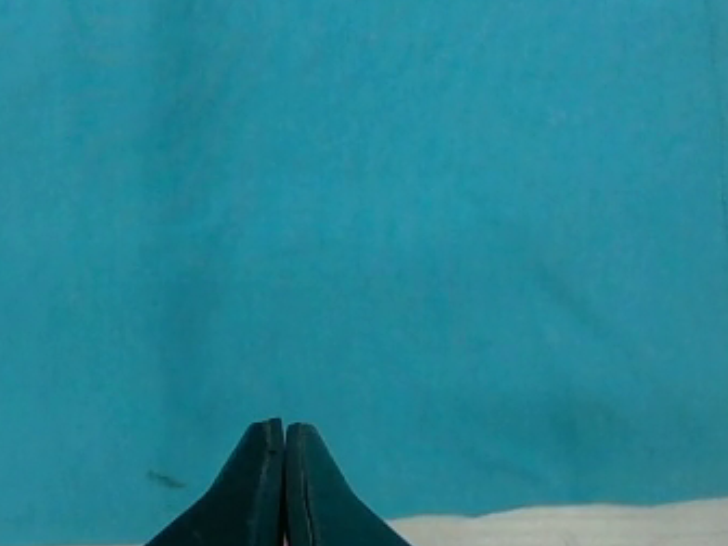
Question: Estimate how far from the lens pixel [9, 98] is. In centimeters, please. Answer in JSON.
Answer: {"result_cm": 22.2}

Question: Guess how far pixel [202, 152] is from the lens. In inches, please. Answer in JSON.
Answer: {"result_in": 8.8}

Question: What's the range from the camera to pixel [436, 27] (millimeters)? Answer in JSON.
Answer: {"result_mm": 225}

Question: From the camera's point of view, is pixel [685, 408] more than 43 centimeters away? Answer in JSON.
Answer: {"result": false}

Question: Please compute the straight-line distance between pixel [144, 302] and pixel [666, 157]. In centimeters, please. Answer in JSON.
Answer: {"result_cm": 14.2}

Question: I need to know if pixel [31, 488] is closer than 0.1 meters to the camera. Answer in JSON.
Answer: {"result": false}

